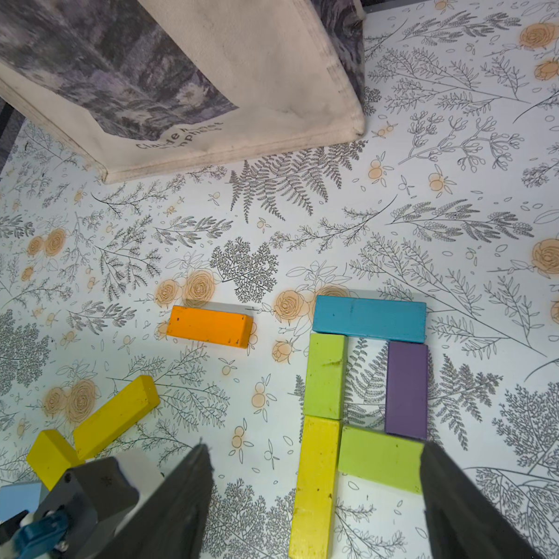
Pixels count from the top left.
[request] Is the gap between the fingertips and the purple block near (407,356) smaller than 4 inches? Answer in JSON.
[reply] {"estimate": false}
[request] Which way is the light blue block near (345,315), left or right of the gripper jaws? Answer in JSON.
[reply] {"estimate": "right"}
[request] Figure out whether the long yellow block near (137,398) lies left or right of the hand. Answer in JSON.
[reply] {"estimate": "left"}
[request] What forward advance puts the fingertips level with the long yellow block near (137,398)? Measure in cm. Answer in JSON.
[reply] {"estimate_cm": 15.6}
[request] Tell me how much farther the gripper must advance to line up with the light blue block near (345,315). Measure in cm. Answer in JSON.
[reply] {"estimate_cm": 15.6}
